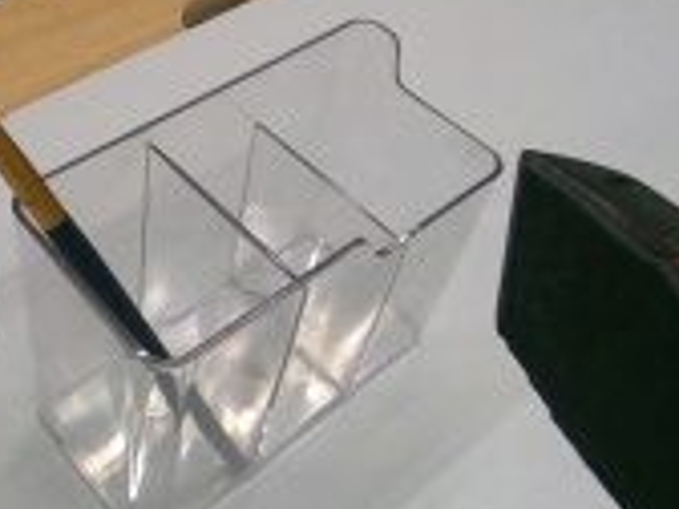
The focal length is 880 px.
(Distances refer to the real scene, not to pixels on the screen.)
Query: Compute the norm of the vector from the spot at pixel (90, 393) to the spot at pixel (394, 486).
Result: Looks like 11.1 cm.
Query: Is the spot at pixel (353, 2) farther from the camera than the spot at pixel (394, 486)?
Result: yep
Query: how far away is the spot at pixel (119, 414) from the camera in this shot
Result: 20.7 cm.
